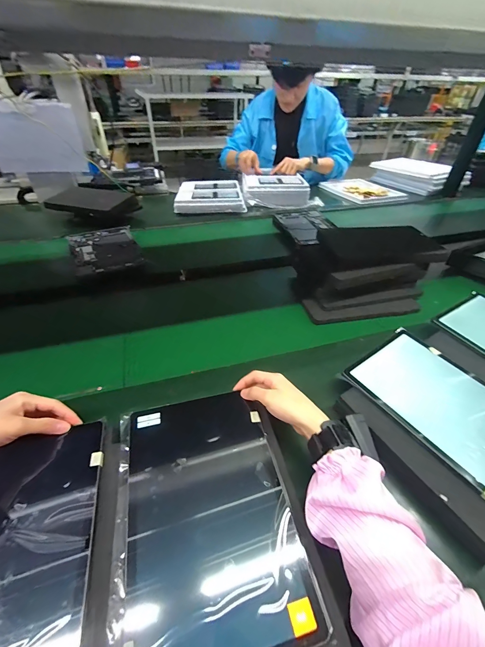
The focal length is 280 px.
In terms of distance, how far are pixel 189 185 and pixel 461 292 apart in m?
0.992

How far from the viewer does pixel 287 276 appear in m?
0.774

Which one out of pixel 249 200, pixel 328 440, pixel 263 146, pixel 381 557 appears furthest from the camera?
pixel 263 146

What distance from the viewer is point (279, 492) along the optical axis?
31.6 cm

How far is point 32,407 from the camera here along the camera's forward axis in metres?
0.347

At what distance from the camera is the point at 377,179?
1.286m

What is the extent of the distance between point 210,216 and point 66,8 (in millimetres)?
636

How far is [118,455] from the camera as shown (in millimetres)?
349

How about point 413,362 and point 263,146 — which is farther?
point 263,146

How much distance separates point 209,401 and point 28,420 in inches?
8.47

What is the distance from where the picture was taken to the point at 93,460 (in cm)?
33.4

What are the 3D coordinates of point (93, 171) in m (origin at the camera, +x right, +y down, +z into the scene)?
(-0.606, -0.619, 1.160)

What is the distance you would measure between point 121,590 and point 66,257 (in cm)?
71.3

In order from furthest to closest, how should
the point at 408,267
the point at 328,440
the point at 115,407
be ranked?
the point at 408,267 → the point at 115,407 → the point at 328,440

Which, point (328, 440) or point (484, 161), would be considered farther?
point (484, 161)

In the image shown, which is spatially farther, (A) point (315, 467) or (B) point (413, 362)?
(B) point (413, 362)

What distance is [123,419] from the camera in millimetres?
380

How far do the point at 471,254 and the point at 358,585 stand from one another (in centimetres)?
80.7

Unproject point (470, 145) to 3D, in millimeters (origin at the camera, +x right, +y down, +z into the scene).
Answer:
(826, -645, 1031)

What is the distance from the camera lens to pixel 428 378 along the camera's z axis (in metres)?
0.449

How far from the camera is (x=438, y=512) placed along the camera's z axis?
0.343 m

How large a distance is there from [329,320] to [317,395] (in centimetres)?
18.5

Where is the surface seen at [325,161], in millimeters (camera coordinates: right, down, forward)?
(366, -712, 1250)
